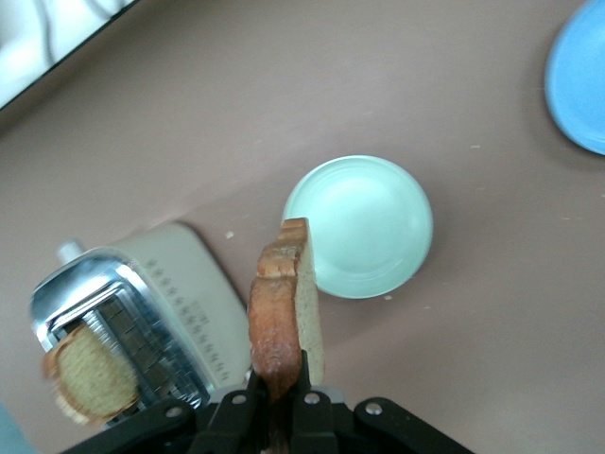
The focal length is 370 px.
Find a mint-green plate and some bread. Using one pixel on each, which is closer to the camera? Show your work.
Mint-green plate: at (366, 208), depth ≈ 51.1 cm
Bread: at (95, 380), depth ≈ 38.5 cm
Comparison: 38.5 < 51.1
Answer: bread
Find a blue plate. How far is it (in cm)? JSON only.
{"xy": [574, 85], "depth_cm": 43.4}
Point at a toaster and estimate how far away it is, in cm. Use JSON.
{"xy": [152, 292], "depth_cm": 38.5}
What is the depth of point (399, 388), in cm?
56.9
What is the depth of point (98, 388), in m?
0.39
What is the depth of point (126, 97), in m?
0.54
